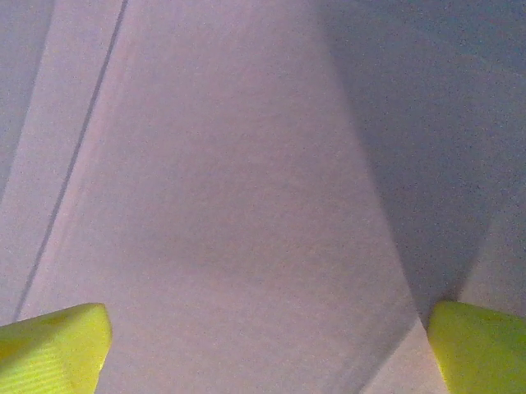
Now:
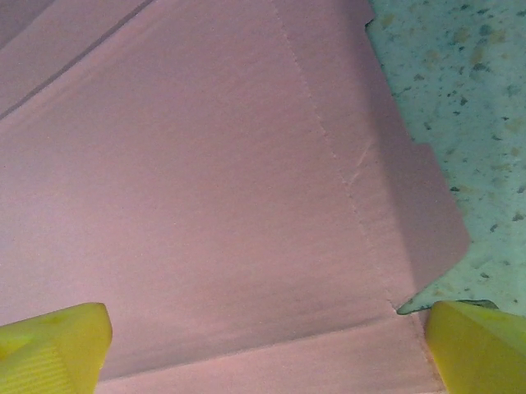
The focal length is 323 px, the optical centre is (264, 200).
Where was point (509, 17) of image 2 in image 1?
out of view
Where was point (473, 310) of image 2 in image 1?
on the gripper
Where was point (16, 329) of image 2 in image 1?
on the gripper
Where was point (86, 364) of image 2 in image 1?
on the gripper
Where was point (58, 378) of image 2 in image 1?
on the gripper
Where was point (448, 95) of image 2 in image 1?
out of view
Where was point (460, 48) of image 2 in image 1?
out of view
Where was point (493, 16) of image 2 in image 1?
out of view
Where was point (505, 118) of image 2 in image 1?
out of view
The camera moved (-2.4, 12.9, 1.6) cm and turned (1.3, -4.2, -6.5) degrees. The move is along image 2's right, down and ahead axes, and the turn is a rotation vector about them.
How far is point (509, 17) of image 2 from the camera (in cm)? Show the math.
Match in image 1: out of view, so can't triangulate
Estimated depth ≈ 8.3 cm
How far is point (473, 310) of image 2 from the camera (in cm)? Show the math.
Match in image 1: it moves with the camera, so can't triangulate
Estimated depth ≈ 8.1 cm
